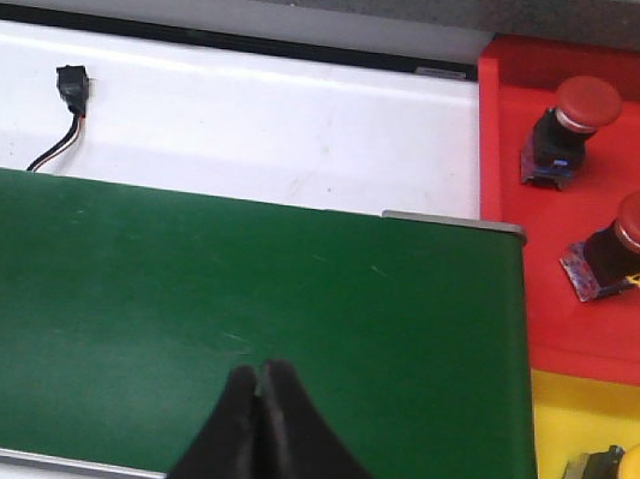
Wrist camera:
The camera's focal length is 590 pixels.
Query: Would swinging the camera left bring the yellow button seen at (630,475) closer to the middle of the image?
A) yes B) no
Result: B
Query: Starting a slow downward pan at the top of the picture, which would a viewer see before the other: the red button seen at (588,100) or the yellow button seen at (630,475)?
A) the yellow button B) the red button
Result: B
Query: After a vertical cut through the gripper's center, which piece, left or right, should I keep to get rid of the red button seen at (588,100)?
A) left B) right
Result: A
